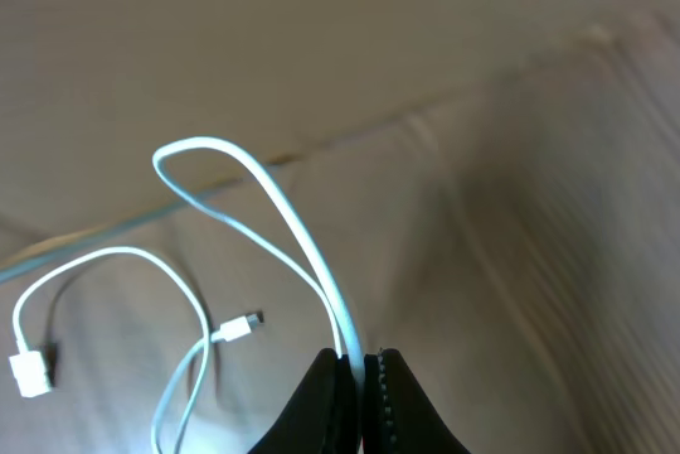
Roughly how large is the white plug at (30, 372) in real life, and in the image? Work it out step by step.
Physical size ≈ 2.8 cm
Endpoints: (23, 351), (38, 394)
Apparent size = √((38 - 23)² + (394 - 351)²) = 46 px
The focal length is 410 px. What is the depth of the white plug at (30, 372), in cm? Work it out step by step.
Distance = focal length · physical size / apparent size = 410 · 2.8 / 46 = 25.0 cm
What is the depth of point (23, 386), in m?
0.244
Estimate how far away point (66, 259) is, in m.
0.269
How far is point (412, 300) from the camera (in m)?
0.284
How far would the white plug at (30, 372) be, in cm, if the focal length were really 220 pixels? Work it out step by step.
Distance = focal length · physical size / apparent size = 220 · 2.8 / 46 = 13.4 cm
